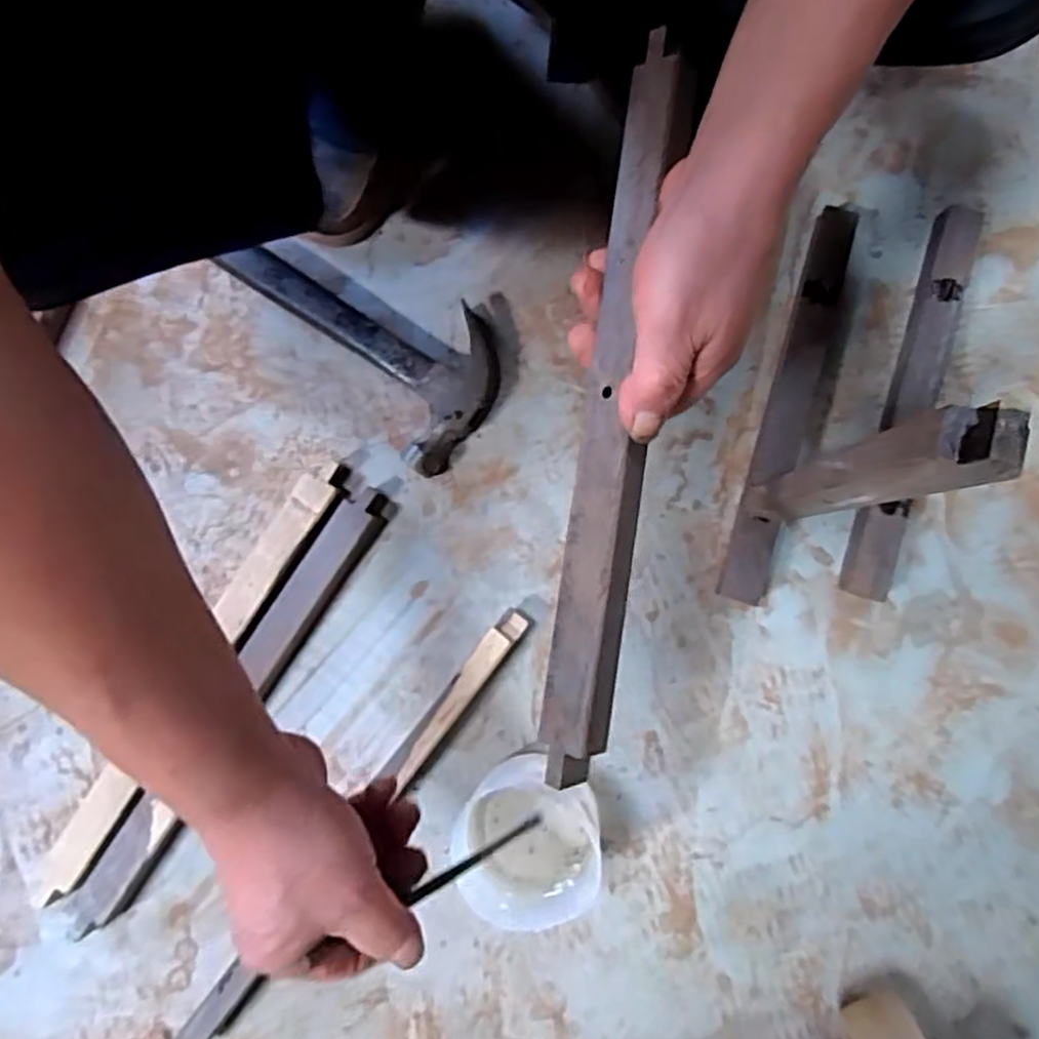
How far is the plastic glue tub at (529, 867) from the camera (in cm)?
53.5
